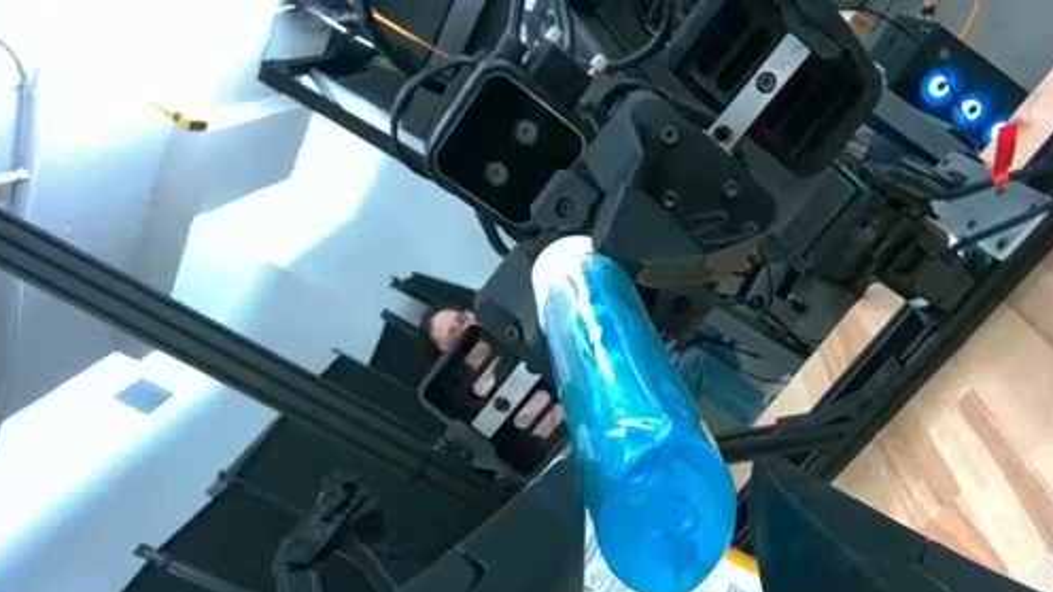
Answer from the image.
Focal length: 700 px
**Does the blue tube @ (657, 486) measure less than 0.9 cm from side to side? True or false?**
false

